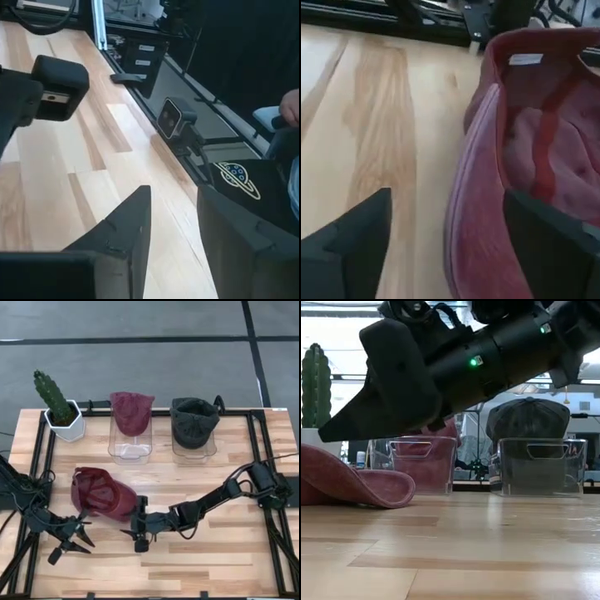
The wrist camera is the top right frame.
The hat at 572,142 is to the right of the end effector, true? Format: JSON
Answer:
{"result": true}
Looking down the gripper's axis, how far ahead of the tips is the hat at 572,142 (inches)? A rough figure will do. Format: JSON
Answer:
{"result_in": 5}
